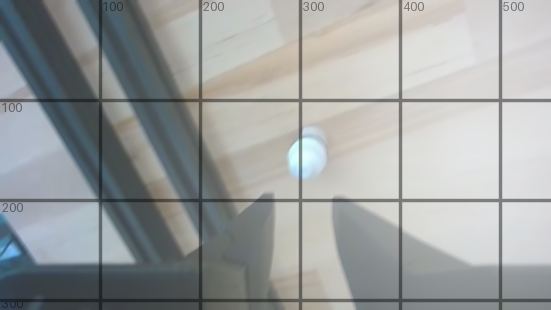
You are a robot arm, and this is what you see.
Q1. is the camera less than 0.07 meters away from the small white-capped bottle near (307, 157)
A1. no

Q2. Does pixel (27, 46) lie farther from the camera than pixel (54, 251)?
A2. no

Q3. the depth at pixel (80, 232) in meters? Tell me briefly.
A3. Pixel (80, 232) sits 0.214 meters from the camera.

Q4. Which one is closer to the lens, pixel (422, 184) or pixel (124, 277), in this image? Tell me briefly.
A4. Comparing pixel (422, 184) and pixel (124, 277), the smaller distance from the camera belongs to pixel (124, 277).

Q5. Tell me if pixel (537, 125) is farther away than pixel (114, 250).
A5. no

